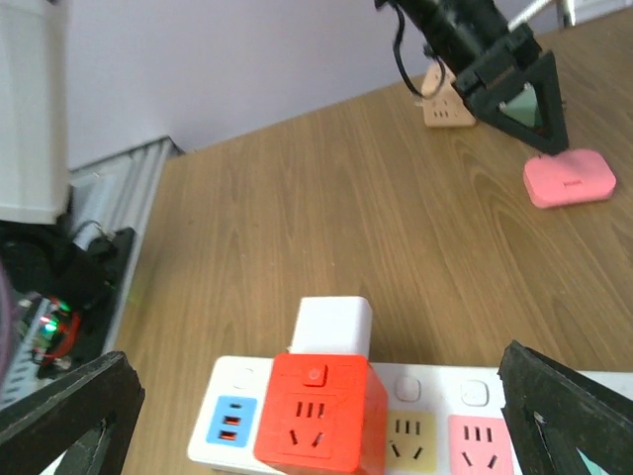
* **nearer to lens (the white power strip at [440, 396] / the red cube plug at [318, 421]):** The red cube plug
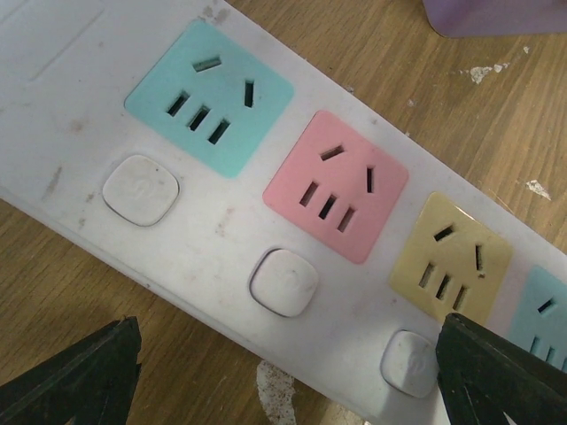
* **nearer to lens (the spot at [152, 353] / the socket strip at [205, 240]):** The socket strip at [205, 240]
